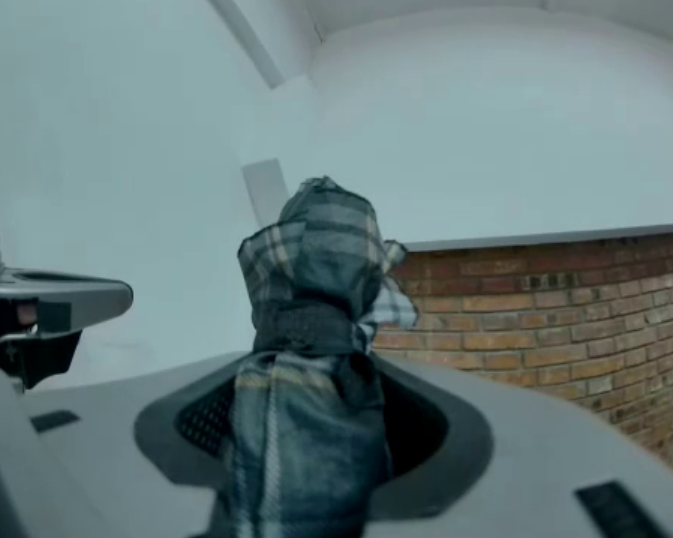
Operator: The spot at pixel (245, 153): more than 1000mm from the lens or not? Reply YES or NO.
Robot: NO
Operator: Is the spot at pixel (275, 141) nearer to the point the photo was taken from than the spot at pixel (143, 255)? Reply YES or NO.
Robot: NO
Operator: How far from the camera would you say the spot at pixel (227, 248) is?
Robot: 625mm
Operator: Tell me the distance from the viewpoint to the spot at pixel (194, 276).
Robot: 514mm
Operator: Measure how far the spot at pixel (227, 248) and the spot at pixel (291, 47) are from each other.
Robot: 1113mm
Operator: How much distance separates the camera from the spot at pixel (291, 47)?
Robot: 831mm
Operator: i need the depth for the spot at pixel (438, 104)
Robot: 730mm
